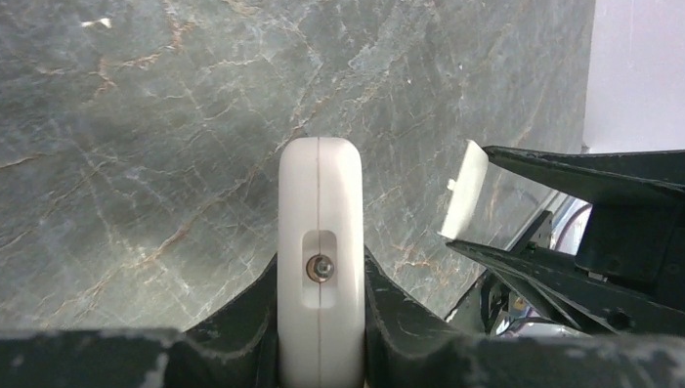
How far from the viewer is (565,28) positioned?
1.649ft

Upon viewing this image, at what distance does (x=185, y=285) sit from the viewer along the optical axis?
7.08 inches

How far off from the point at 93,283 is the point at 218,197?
59mm

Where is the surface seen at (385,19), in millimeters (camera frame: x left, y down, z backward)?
(-25, -103, -249)

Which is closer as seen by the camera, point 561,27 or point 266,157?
point 266,157

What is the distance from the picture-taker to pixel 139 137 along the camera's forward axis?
154 millimetres

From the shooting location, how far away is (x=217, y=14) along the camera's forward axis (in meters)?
0.17

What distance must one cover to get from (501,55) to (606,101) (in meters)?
0.37

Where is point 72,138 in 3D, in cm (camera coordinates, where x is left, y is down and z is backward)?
(9.0, -1.9, -13.8)

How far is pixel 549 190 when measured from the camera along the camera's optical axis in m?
0.58

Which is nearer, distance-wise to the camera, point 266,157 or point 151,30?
point 151,30

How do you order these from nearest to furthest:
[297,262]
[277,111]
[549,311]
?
[297,262] → [277,111] → [549,311]

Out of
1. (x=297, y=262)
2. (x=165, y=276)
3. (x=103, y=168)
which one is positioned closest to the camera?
(x=297, y=262)

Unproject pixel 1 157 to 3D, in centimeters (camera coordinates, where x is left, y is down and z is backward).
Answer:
(10.4, -1.1, -12.4)

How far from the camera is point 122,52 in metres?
0.14

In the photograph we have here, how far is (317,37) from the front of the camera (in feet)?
0.69

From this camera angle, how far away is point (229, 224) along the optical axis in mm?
192

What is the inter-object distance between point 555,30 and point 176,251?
47.8cm

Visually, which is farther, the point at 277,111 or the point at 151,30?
the point at 277,111

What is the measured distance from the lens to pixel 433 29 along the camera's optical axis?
0.952 ft

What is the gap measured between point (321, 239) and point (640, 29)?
69.4 cm

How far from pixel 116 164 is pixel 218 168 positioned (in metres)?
0.04

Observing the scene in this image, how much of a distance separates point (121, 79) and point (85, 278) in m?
0.07
